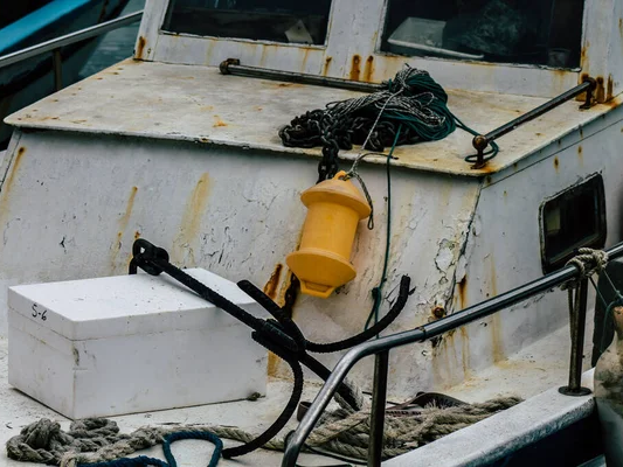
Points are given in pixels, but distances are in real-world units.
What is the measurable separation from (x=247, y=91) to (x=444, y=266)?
6.65 feet

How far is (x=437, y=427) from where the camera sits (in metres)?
6.77

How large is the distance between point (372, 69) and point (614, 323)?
127 inches

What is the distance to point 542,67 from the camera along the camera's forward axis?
918 cm

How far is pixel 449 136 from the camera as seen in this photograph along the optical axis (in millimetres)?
8487

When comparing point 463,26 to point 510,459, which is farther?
point 463,26

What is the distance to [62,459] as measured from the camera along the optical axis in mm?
6403

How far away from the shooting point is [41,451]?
21.4 feet

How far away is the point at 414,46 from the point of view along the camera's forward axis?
9560 millimetres

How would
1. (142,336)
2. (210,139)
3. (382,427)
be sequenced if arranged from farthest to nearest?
(210,139)
(142,336)
(382,427)

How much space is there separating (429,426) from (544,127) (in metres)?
2.12

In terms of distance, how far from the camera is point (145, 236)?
8523mm

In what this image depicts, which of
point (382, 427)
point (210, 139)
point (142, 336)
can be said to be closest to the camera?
point (382, 427)

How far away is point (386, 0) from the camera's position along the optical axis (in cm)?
963

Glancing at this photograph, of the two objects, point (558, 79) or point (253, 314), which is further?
point (558, 79)

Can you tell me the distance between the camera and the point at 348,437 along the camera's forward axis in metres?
6.77

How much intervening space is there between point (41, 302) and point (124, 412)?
1.31 ft

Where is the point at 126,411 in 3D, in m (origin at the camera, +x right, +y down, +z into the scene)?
(-0.54, 0.52, 7.12)

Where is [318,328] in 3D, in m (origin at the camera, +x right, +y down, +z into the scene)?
(0.02, 0.31, 7.87)

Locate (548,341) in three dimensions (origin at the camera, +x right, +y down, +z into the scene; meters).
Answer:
(0.81, 0.37, 8.33)

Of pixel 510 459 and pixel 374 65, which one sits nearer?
pixel 510 459

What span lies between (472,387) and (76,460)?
5.69 feet

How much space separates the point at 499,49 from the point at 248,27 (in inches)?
49.2
